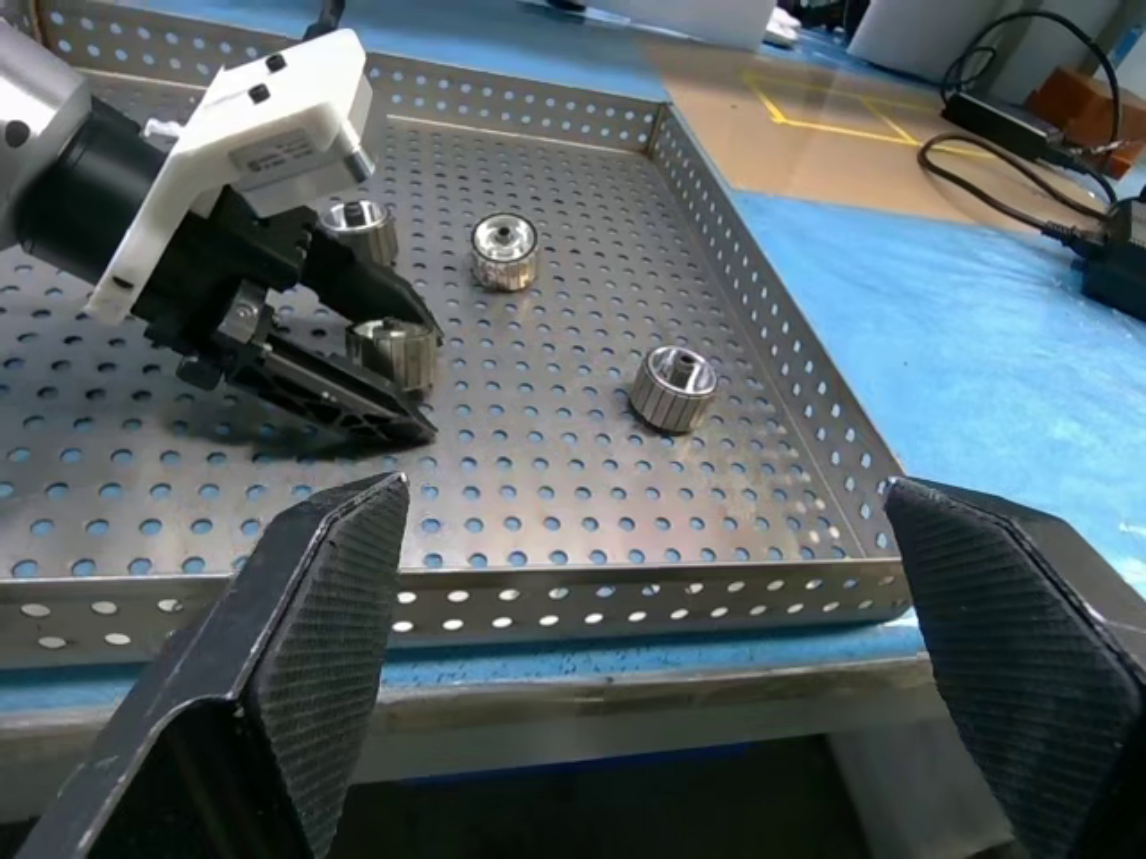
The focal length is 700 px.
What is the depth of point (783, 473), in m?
0.302
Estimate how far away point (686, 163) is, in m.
0.463
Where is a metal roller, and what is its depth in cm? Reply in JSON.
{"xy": [674, 385], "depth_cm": 30.0}
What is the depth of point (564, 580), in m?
0.202
